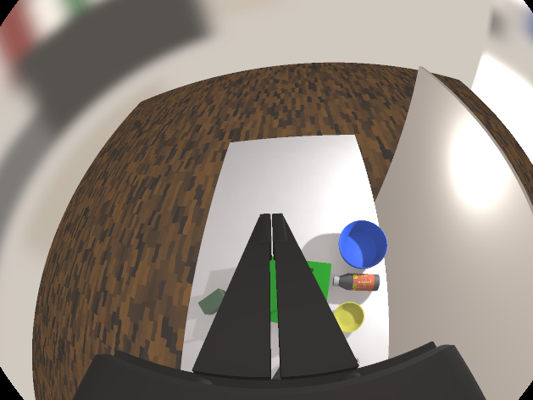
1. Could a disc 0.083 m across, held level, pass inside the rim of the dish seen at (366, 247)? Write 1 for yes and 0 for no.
1
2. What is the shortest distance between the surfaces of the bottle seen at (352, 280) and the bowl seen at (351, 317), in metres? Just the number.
0.031
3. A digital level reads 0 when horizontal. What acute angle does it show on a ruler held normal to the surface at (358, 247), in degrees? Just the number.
90
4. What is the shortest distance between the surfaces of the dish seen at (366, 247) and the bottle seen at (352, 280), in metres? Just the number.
0.013
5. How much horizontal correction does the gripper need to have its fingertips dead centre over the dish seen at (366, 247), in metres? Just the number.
0.214
